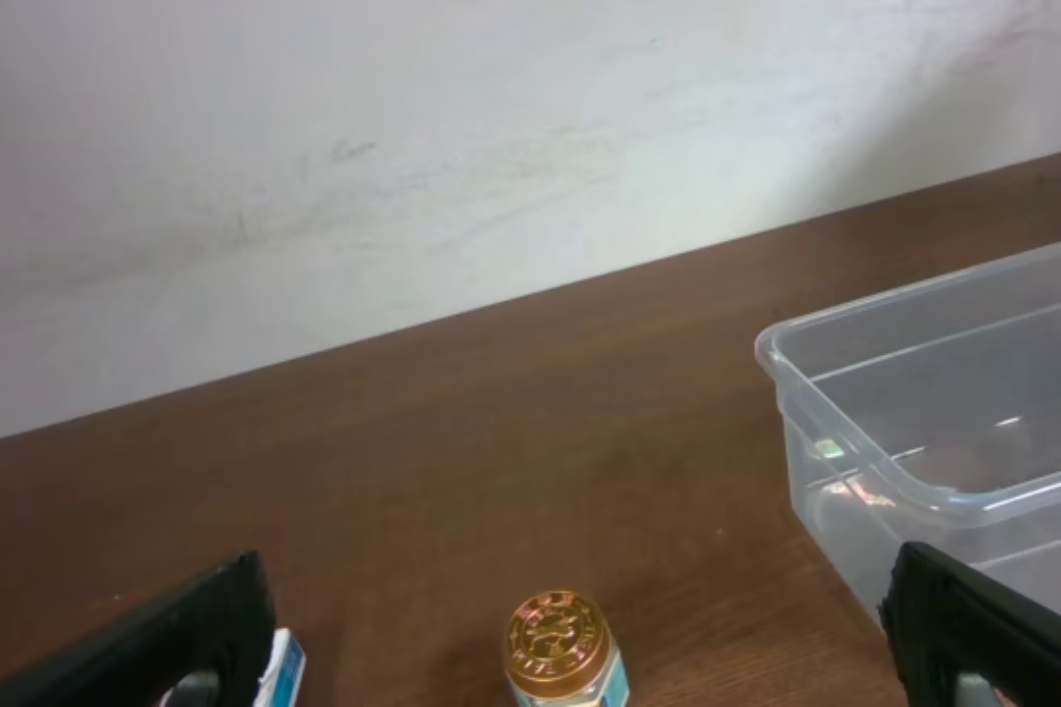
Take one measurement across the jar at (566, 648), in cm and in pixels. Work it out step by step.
Actual size ≈ 4.1 cm
Endpoints: (503, 648), (617, 648)
Apparent size = 617 − 503 = 114 px
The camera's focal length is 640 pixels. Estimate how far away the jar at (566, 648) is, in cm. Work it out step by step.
Depth = focal length × actual size ÷ apparent size = 640 × 4.1 ÷ 114 = 23.0 cm
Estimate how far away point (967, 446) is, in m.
0.341
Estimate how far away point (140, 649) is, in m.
0.068
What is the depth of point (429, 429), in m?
0.457
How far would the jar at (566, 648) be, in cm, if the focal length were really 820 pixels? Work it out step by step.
Depth = focal length × actual size ÷ apparent size = 820 × 4.1 ÷ 114 = 29.5 cm
